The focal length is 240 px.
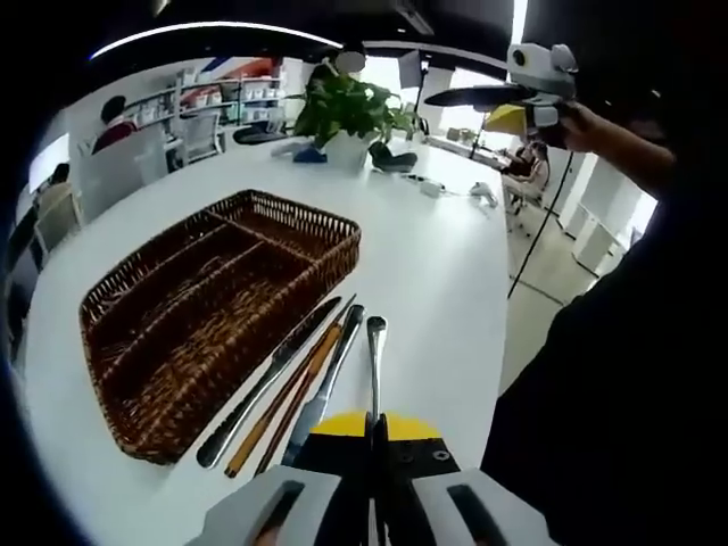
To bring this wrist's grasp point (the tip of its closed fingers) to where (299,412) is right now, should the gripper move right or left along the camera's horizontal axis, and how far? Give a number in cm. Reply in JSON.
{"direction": "left", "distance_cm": 6.1}

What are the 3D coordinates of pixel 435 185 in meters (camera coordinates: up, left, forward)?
(0.295, -0.155, 0.584)

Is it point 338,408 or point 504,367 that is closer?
point 338,408

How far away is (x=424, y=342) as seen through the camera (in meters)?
0.248

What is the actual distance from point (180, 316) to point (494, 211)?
767mm

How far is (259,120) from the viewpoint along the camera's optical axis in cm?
377.5

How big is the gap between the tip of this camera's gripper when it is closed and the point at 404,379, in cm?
9.7

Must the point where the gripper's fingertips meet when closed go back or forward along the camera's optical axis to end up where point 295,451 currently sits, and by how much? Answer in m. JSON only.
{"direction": "forward", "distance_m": 0.024}

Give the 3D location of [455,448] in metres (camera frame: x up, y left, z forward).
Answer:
(-0.131, -0.067, 0.168)

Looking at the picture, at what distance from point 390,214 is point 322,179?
25.5 centimetres

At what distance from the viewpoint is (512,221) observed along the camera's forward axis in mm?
2701

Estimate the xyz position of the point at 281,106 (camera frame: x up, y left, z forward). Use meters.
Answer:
(4.348, 2.196, 3.893)

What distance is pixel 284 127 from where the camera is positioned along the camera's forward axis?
3842 millimetres

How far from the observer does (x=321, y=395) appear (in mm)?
188

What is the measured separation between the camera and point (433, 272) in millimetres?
342

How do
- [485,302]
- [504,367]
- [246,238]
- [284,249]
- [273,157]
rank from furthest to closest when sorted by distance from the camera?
[504,367] > [273,157] > [485,302] > [246,238] > [284,249]

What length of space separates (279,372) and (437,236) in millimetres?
357

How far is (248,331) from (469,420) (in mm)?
206

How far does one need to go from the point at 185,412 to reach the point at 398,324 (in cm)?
22.3

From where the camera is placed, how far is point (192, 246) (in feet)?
0.763

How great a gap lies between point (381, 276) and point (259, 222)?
0.234 m

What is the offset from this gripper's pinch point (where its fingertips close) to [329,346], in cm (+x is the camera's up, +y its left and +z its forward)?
(0.2, 4.4, 10.1)

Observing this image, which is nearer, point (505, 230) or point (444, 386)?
point (444, 386)

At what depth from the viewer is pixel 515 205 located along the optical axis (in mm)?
2689

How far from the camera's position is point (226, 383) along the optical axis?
6.23 inches

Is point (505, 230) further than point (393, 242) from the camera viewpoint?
Yes

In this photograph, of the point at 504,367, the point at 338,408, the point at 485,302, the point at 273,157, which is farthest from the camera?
the point at 504,367
